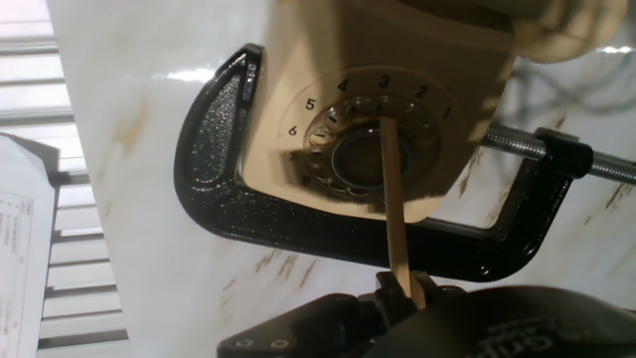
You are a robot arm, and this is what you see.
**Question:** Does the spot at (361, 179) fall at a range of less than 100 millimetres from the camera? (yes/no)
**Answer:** no

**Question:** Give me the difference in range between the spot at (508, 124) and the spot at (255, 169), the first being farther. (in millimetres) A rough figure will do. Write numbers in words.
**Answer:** sixty-six millimetres

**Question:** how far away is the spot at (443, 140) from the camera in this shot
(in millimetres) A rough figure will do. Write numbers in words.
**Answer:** two hundred fifty-six millimetres

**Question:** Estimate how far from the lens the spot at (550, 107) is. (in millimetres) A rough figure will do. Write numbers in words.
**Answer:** three hundred fifty-one millimetres

